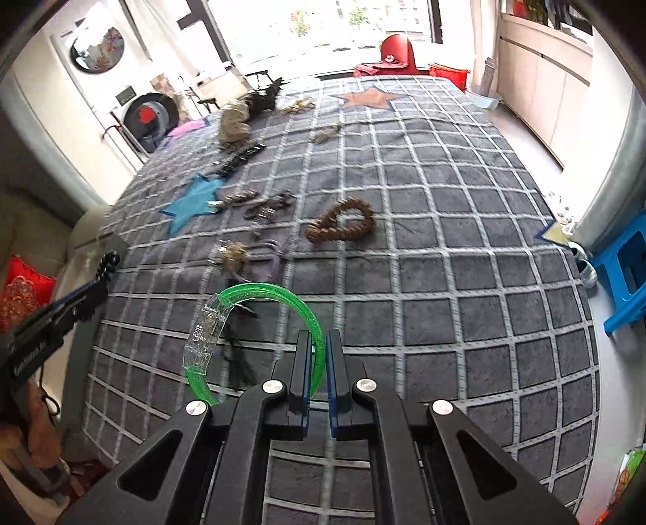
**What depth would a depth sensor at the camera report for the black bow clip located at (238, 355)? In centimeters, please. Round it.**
18cm.

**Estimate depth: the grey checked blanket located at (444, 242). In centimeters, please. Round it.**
18cm.

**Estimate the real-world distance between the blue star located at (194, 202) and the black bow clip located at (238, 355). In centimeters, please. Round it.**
23cm.

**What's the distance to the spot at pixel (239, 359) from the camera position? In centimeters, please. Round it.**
18cm.

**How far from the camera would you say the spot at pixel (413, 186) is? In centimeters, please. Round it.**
22cm.

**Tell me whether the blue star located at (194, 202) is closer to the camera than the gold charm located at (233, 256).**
No.

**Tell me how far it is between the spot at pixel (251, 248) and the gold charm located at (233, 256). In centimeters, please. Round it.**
2cm.

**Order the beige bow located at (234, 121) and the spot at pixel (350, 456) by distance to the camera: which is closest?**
The spot at pixel (350, 456).

